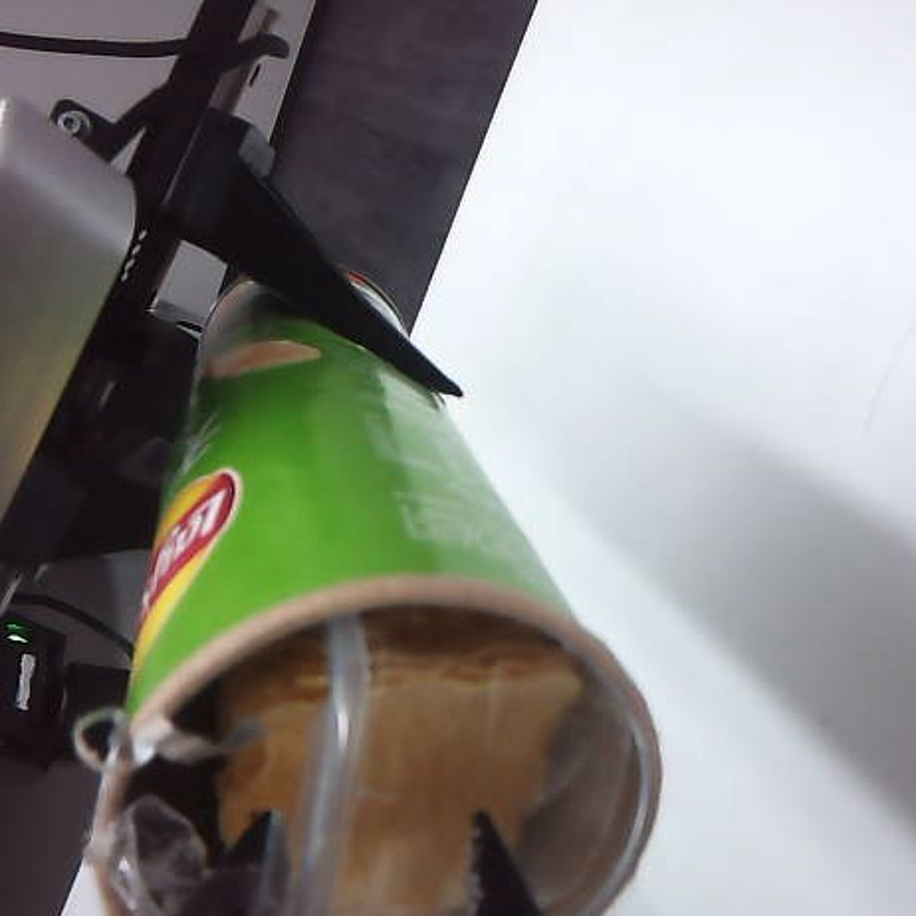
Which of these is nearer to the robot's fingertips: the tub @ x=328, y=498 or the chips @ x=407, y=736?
the chips
